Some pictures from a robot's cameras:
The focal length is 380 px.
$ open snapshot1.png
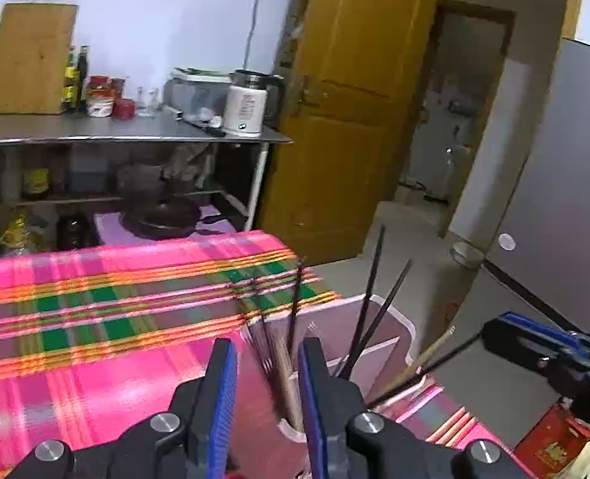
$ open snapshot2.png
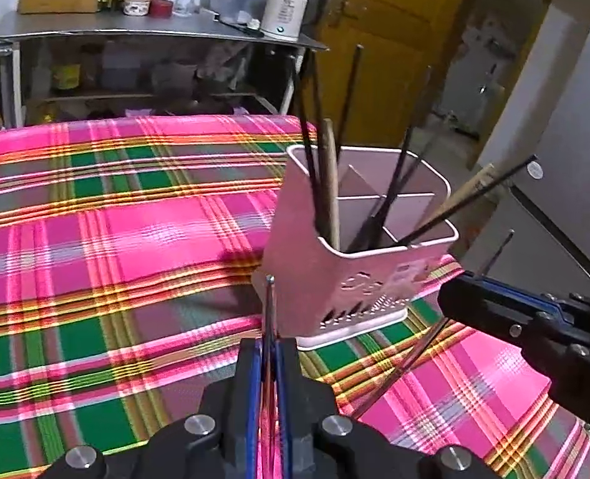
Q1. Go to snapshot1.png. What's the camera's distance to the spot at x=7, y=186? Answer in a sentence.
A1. The distance from the camera to the spot at x=7, y=186 is 112 cm.

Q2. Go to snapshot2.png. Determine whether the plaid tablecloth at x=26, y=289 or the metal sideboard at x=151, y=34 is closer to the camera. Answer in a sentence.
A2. Of the plaid tablecloth at x=26, y=289 and the metal sideboard at x=151, y=34, the one in front from the camera's view is the plaid tablecloth.

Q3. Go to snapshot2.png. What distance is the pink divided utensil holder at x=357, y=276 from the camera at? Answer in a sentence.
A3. The scene depth at the pink divided utensil holder at x=357, y=276 is 28 cm.

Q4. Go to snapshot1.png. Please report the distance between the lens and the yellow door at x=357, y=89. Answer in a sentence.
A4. In camera coordinates, the yellow door at x=357, y=89 has a depth of 167 cm.

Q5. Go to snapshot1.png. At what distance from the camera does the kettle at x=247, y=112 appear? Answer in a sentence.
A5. The depth of the kettle at x=247, y=112 is 130 cm.

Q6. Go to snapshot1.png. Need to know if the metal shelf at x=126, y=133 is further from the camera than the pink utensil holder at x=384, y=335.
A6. Yes

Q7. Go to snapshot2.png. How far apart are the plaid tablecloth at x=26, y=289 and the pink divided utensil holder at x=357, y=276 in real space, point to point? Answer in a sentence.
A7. The straight-line distance between the plaid tablecloth at x=26, y=289 and the pink divided utensil holder at x=357, y=276 is 28 cm.

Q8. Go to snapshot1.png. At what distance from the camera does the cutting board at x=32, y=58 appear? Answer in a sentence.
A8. The cutting board at x=32, y=58 lies at roughly 105 cm from the camera.

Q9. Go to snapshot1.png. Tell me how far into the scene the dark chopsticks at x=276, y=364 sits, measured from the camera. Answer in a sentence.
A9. The z-distance from the camera to the dark chopsticks at x=276, y=364 is 22 cm.

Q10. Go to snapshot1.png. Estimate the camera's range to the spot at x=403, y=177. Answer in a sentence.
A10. The range from the camera to the spot at x=403, y=177 is 367 cm.

